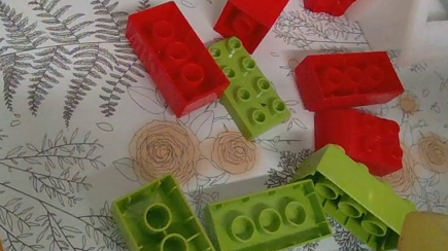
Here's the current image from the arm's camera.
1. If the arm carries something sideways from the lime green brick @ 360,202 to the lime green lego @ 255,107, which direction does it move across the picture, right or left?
left
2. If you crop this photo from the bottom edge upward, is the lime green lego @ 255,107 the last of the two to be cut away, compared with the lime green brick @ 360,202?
yes
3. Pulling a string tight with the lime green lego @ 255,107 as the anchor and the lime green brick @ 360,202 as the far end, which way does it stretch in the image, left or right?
right
